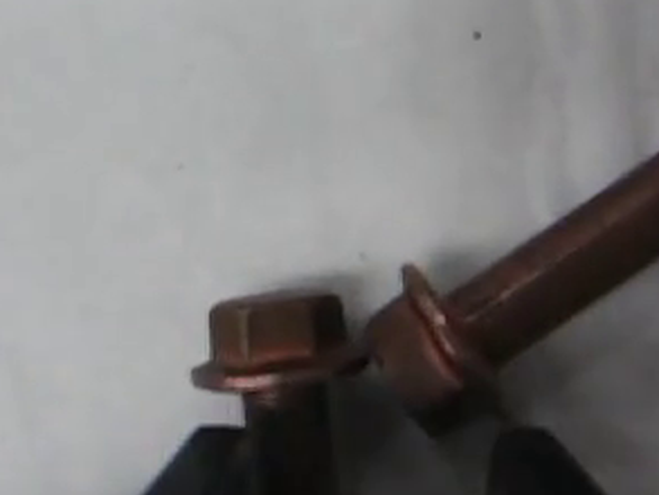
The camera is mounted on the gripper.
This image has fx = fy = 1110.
farther of the spot at pixel [190, 313] and the spot at pixel [579, 228]: The spot at pixel [190, 313].
point-to-point distance the spot at pixel [482, 383]–the spot at pixel [378, 363]: 12 millimetres.
the spot at pixel [378, 363] z-depth: 123 millimetres.
the spot at pixel [439, 275] to the spot at pixel [579, 228] straight line: 20 millimetres.
the spot at pixel [262, 473] depth from viewpoint: 126 millimetres.
sensor-to-spot at pixel [482, 383] distance: 118 millimetres.
sensor-to-spot at pixel [439, 275] distance: 133 millimetres.
d(the spot at pixel [466, 363], the spot at pixel [262, 473]): 27 millimetres.
